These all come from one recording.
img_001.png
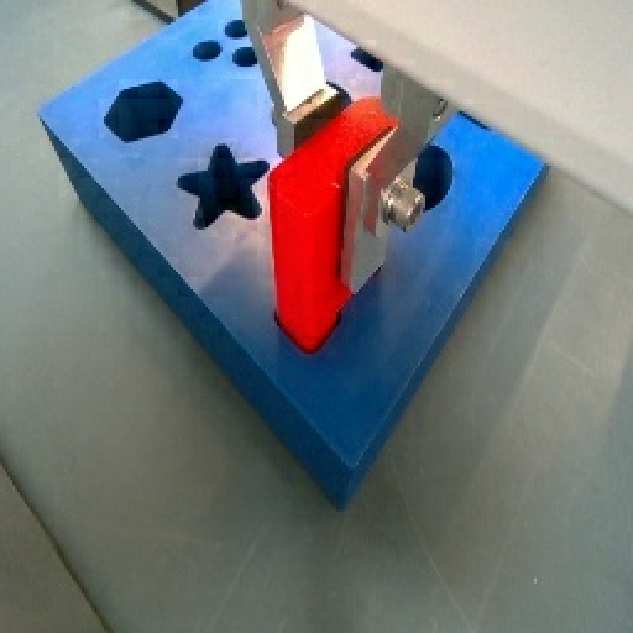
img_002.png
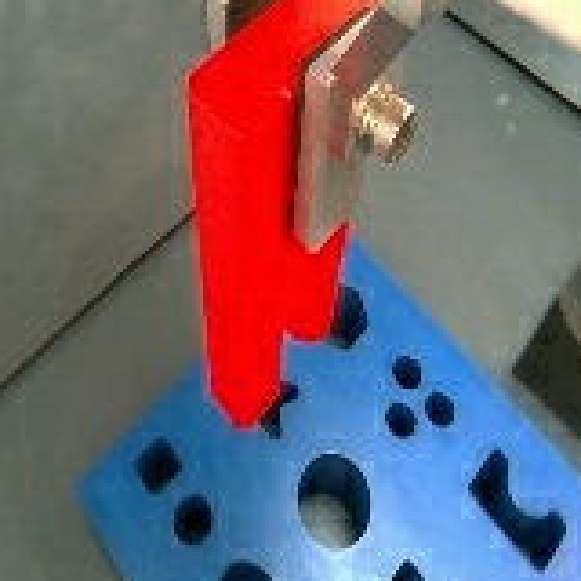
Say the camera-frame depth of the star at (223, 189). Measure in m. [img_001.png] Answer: Approximately 0.230m.
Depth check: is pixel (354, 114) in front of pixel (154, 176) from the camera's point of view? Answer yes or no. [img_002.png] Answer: yes
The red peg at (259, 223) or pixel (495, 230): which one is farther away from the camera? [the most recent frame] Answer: Farther: pixel (495, 230)
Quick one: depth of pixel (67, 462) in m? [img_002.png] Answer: 0.386m from the camera.
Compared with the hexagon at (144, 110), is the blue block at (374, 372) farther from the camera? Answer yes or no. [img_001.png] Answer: no
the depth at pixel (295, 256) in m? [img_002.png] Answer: Its depth is about 0.159m.
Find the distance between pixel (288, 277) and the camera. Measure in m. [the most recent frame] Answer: I'd estimate 0.161m.
